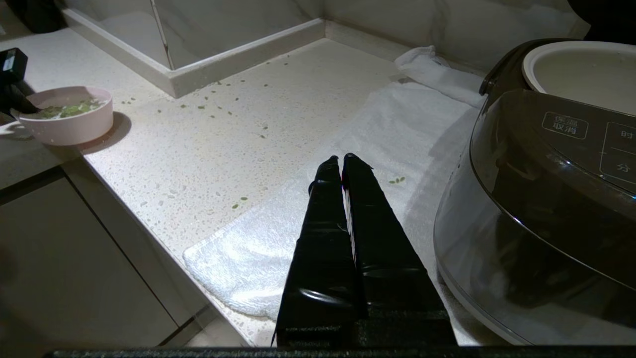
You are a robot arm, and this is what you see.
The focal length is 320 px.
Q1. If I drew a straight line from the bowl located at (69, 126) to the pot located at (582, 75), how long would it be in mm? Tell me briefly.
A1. ~641 mm

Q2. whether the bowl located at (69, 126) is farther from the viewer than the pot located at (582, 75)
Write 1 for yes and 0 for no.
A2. 1

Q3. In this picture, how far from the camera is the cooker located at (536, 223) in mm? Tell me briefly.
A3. The depth is 186 mm.

